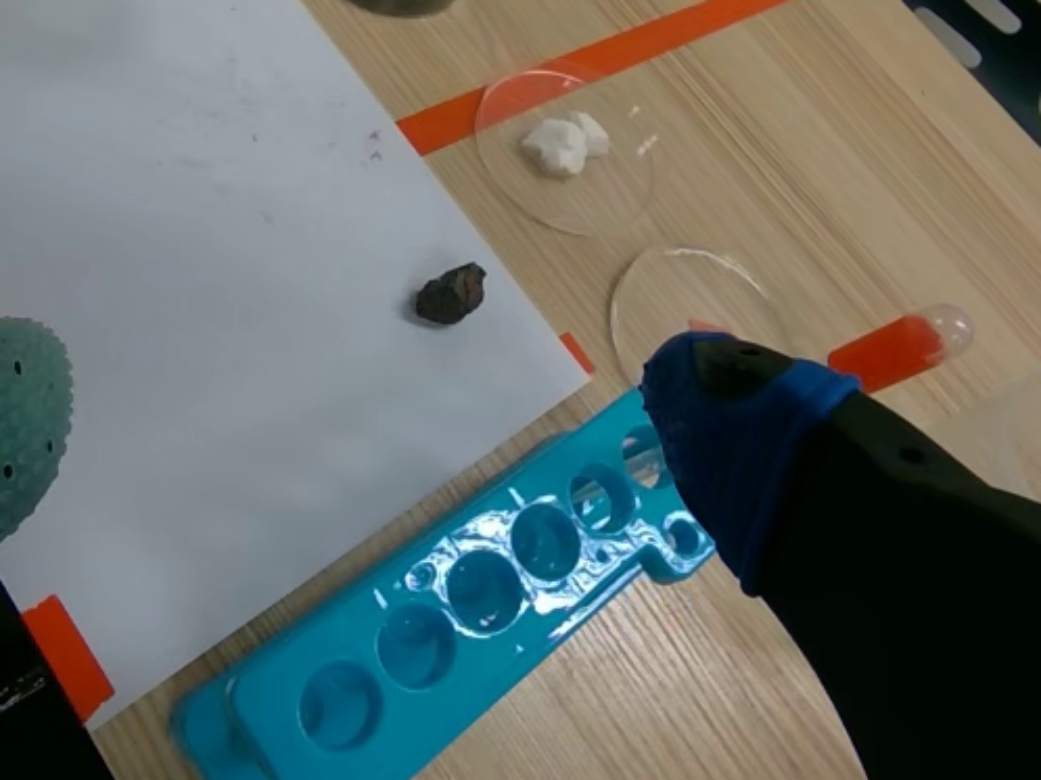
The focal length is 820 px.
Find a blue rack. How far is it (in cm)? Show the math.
Pixel: (467, 617)
Opposite edges: (395, 554), (496, 697)
Apparent size = √((496 - 395)² + (697 - 554)²) = 175 px
Physical size ≈ 5.2 cm
Depth = focal length · physical size / apparent size = 820 · 5.2 / 175 = 24.4 cm
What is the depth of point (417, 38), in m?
0.381
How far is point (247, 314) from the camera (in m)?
0.297
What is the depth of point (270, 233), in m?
0.314
